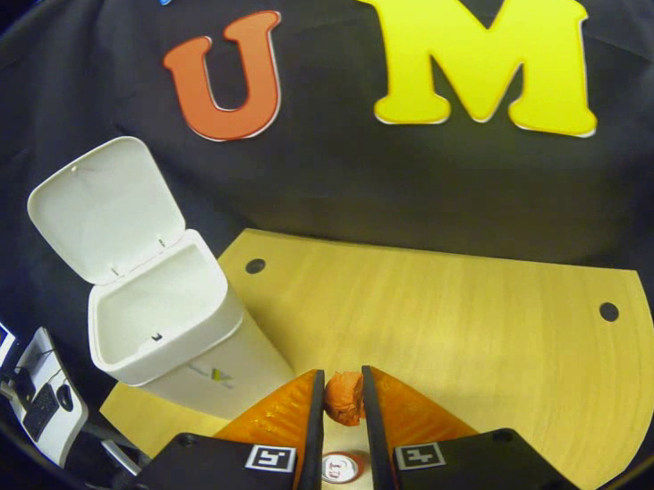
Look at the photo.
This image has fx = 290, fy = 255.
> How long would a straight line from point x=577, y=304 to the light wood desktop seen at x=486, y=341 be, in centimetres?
24.5 cm
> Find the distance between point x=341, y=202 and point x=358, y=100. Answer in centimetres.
25.8 cm
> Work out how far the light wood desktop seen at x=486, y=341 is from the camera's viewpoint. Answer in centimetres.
44.0 cm
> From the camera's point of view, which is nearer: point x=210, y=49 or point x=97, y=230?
point x=97, y=230
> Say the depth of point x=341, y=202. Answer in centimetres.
62.0 cm
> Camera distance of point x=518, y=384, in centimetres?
35.1 cm
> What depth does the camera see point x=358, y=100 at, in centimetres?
42.9 cm
